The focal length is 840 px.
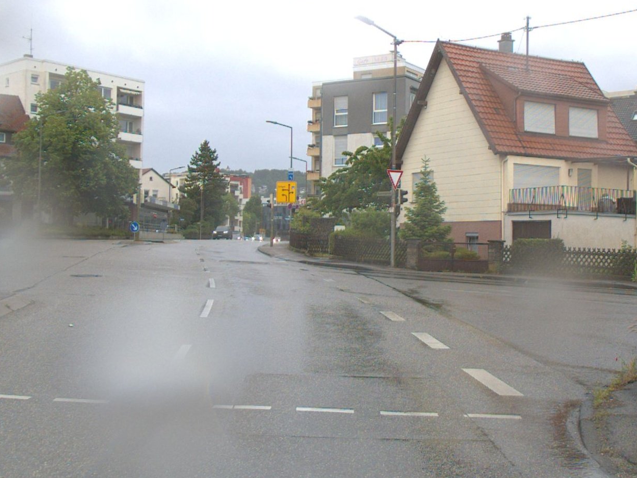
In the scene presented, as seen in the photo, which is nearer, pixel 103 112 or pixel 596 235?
pixel 596 235

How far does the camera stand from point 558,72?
37.8 meters

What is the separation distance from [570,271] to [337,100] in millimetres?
40074

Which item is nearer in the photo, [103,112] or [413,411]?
[413,411]

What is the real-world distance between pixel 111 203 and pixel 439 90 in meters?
47.9

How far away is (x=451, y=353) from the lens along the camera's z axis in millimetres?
10448

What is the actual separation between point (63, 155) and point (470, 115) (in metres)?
45.7

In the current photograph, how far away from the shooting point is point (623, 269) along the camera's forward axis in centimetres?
2651

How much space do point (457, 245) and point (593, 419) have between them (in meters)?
25.8

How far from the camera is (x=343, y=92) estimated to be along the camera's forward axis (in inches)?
2536

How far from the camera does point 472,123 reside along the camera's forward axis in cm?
3420

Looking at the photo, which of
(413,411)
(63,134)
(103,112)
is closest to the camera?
(413,411)

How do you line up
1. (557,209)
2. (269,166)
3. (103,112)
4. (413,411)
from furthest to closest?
1. (103,112)
2. (269,166)
3. (557,209)
4. (413,411)

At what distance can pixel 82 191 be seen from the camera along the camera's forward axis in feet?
248

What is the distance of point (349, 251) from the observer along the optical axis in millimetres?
34600

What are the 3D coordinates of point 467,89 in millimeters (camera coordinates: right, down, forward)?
(6083, -5783, 33936)

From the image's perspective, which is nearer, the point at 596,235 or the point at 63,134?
the point at 596,235

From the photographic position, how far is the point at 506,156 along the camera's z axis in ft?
107

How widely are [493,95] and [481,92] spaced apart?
514mm

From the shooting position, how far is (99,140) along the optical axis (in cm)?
7568

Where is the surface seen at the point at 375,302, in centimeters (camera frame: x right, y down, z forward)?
(114, 121, 1683)

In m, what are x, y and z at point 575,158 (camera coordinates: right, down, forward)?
(10.27, -3.06, 33.15)

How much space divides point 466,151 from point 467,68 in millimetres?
3393
